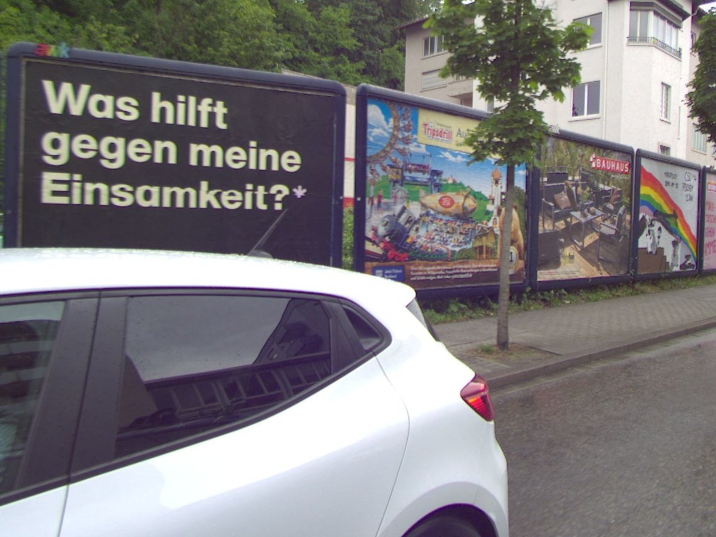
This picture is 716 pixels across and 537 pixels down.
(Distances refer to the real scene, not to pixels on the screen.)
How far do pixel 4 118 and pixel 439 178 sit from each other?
5532 millimetres

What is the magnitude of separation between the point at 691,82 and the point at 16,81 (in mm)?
12966

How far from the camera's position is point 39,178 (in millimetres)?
6606

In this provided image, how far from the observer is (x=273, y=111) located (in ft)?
24.3

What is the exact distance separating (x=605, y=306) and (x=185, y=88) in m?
7.77

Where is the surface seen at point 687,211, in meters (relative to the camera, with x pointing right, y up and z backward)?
(8.23, 1.37, -14.47)

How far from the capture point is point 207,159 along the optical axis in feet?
23.6

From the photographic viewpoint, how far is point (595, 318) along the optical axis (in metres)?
9.22

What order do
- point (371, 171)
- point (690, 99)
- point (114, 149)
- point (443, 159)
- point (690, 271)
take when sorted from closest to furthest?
point (114, 149) < point (371, 171) < point (443, 159) < point (690, 99) < point (690, 271)

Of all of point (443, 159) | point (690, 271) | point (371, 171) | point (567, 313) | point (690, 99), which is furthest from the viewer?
point (690, 271)

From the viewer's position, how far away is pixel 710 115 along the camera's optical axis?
41.6 feet

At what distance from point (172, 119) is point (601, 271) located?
28.8ft

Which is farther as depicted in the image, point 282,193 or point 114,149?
point 282,193

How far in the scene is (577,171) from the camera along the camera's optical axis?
11.0m

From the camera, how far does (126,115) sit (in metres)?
6.86

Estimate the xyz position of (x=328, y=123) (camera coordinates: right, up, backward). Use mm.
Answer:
(-389, 1826, -7668)

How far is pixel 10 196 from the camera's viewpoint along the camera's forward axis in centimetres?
643

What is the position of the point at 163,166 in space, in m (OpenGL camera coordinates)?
(-2.29, 1.17, -7.03)

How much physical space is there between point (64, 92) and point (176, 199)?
5.38 ft

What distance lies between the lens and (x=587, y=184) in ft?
37.1

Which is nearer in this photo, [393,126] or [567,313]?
[393,126]

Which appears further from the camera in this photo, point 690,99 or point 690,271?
point 690,271

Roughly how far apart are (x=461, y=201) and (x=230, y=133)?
369 centimetres
